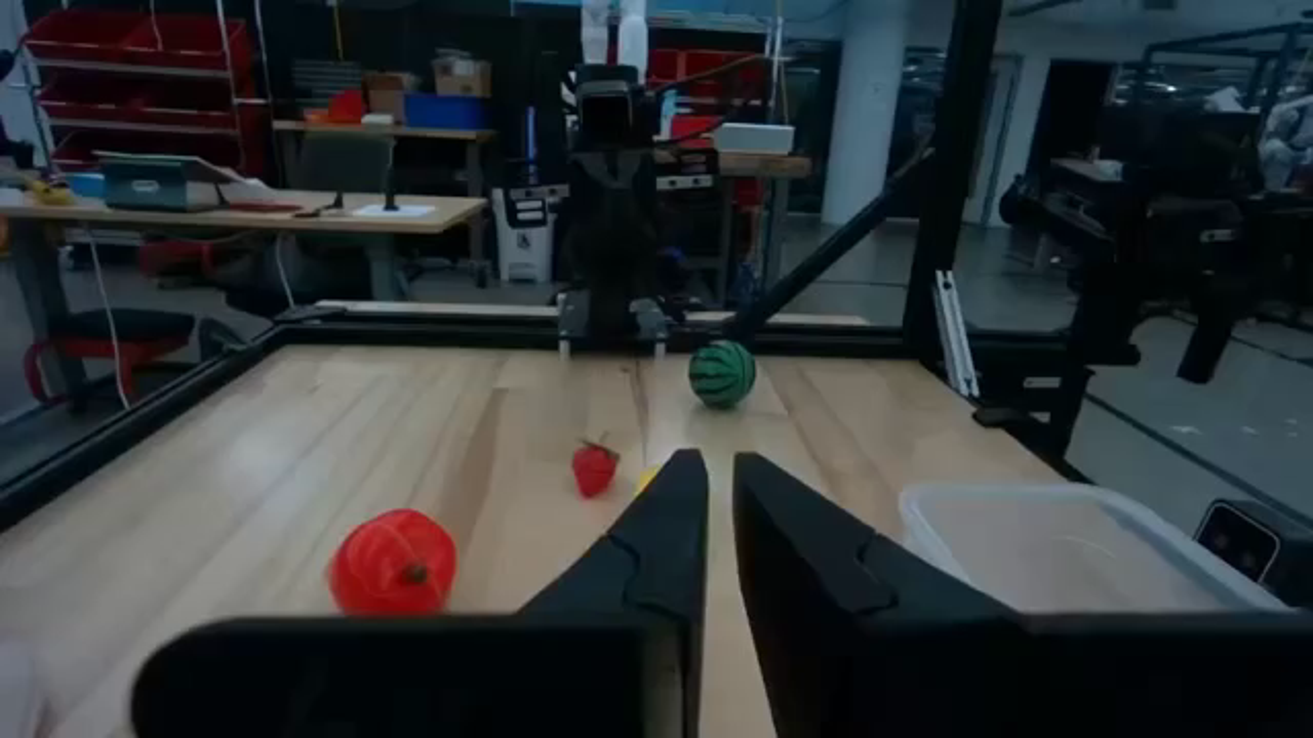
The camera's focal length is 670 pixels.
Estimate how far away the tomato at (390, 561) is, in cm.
31.6
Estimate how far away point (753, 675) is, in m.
0.32
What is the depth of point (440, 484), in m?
0.47
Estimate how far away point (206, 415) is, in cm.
55.4
